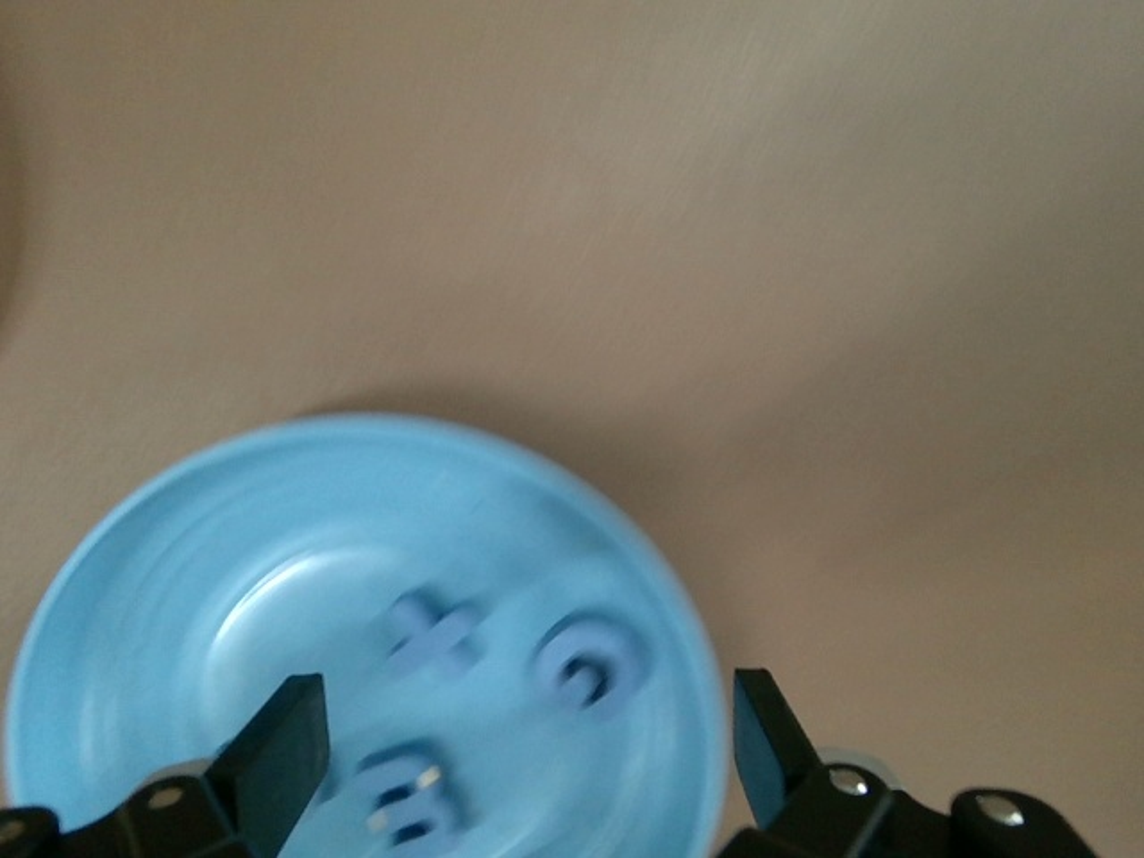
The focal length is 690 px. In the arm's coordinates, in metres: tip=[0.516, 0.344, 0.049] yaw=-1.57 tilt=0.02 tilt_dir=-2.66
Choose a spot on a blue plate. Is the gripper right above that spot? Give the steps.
Blue plate: pixel (510, 651)
Going straight down, the gripper lands at: (537, 610)
Error right in the picture ≈ -0.009 m
Error up in the picture ≈ -0.013 m
Picture right, in the arm's axes = (cos(yaw), sin(yaw)) = (cos(-1.57), sin(-1.57)) = (0.001, -1.000)
Picture up, in the arm's axes = (-sin(yaw), cos(yaw)) = (1.000, 0.001)
Move = error right · picture right + error up · picture up = -0.009 · (0.001, -1.000) + (-0.013) · (1.000, 0.001) = (-0.013, 0.009) m
New position = tip + move = (0.516, 0.344) + (-0.013, 0.009) = (0.503, 0.353) m
Length of the move = √((-0.013)² + 0.009²) = 0.016 m
Lined up (within 0.02 m)? 0.016 < 0.02, so yes
